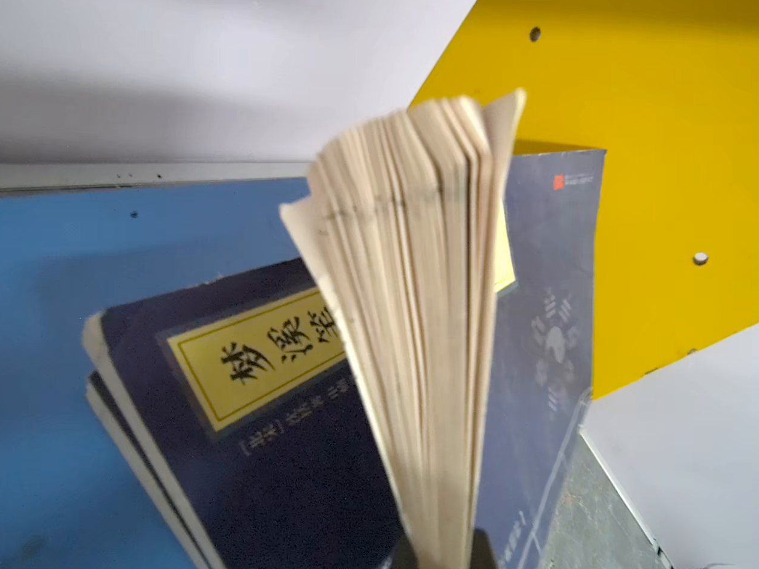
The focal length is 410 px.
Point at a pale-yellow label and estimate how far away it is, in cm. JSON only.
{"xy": [251, 355], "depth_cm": 13.9}
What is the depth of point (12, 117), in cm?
27.2
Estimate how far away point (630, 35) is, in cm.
17.5
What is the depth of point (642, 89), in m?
0.178
